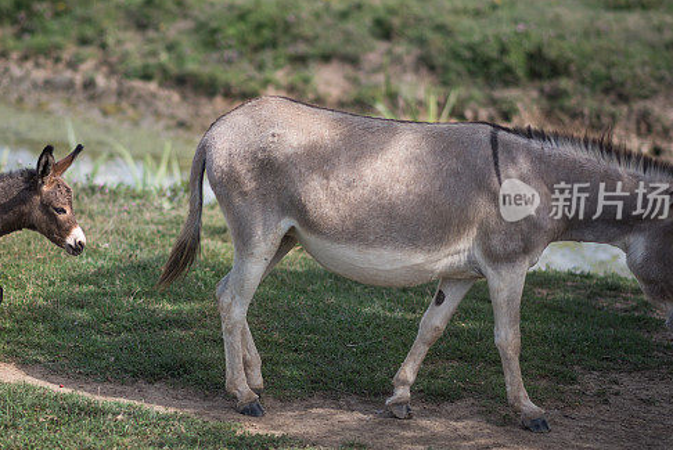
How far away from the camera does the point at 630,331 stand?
9.60 meters

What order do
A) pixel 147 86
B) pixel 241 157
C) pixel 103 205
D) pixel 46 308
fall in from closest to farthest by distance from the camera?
1. pixel 241 157
2. pixel 46 308
3. pixel 103 205
4. pixel 147 86

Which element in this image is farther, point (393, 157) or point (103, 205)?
point (103, 205)

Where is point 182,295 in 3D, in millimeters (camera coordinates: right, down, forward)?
(-1410, 646, 9152)

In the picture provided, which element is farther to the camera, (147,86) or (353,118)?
(147,86)

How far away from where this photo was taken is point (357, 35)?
18.1 meters

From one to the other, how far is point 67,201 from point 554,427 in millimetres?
3913

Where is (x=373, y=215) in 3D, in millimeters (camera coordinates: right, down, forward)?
(253, -69, 7094)

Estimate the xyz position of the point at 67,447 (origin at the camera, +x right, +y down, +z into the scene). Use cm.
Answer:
(-169, 140, 625)

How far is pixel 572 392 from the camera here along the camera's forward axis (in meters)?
8.20

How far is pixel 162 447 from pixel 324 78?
11.8m

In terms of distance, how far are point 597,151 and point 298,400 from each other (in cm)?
290

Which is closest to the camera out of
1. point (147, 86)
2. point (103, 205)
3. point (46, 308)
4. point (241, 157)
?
point (241, 157)

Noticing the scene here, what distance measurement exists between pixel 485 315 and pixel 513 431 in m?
2.31

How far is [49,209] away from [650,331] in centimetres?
576

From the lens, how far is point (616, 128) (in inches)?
643

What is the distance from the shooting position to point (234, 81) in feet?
55.9

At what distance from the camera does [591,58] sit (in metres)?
17.4

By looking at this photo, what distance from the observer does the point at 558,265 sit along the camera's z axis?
1238 centimetres

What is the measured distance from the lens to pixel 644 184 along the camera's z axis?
7572 mm

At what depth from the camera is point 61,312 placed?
8.44 meters

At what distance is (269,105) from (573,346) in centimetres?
362
